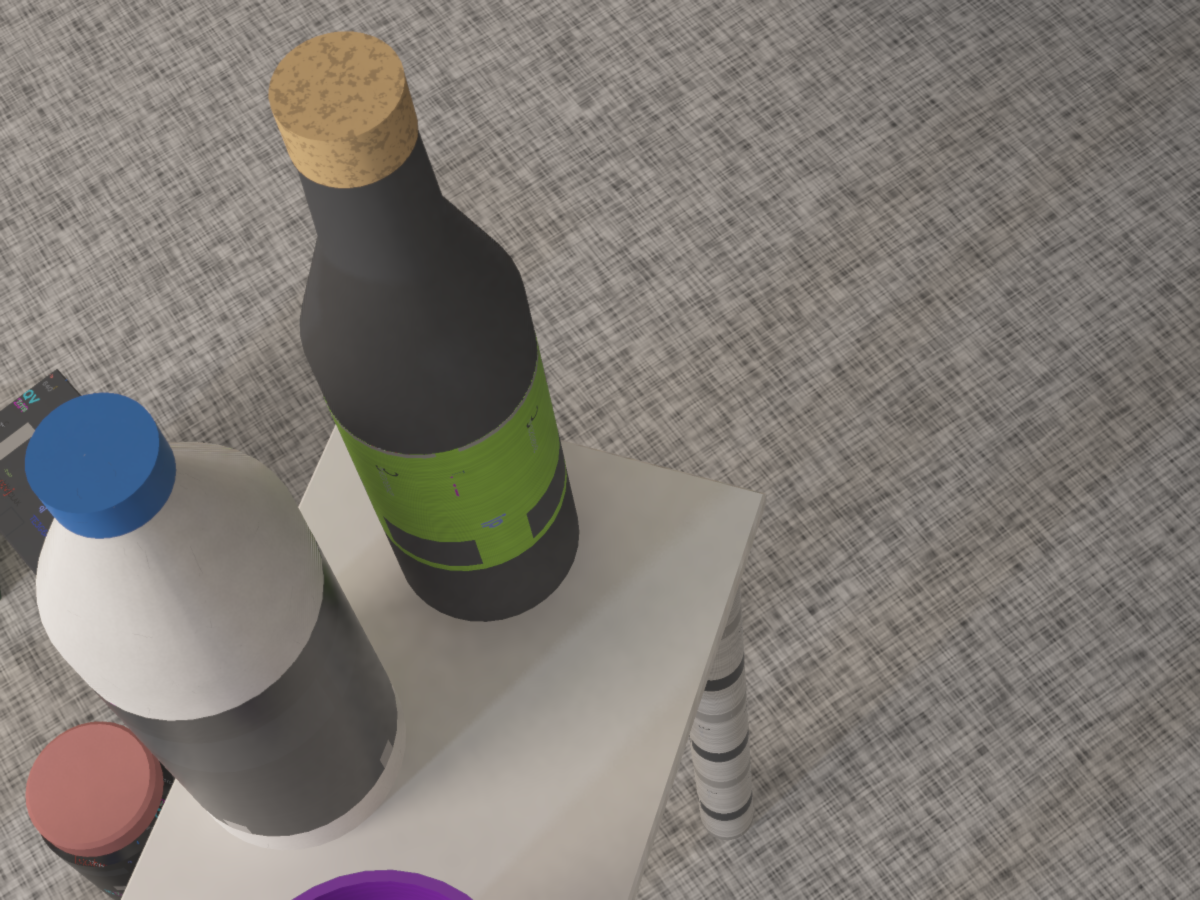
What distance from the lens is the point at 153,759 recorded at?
0.796m

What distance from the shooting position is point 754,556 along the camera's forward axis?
917 millimetres

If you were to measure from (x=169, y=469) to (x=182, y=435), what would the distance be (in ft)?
1.891

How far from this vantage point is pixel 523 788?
0.568 m

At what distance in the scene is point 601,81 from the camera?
106.3cm

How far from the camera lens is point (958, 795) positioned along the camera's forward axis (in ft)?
2.796

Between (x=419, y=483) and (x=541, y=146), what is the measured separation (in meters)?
0.566

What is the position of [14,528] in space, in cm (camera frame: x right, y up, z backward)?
(-25.8, -3.5, -82.2)

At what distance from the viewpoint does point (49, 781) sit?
793 mm

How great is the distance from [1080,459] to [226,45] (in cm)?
54.7

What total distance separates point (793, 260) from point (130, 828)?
1.476 feet

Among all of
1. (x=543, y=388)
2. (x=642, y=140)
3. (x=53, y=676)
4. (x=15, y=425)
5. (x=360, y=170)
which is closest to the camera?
(x=360, y=170)

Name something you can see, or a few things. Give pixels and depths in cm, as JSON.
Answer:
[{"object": "bottle", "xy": [422, 343], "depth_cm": 45.9}]

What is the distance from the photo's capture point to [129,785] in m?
0.789

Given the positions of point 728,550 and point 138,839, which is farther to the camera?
point 138,839

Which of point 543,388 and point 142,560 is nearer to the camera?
point 142,560

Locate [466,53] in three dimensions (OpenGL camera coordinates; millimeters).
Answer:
(-77, 230, -1081)

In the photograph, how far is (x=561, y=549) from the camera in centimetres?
58.3
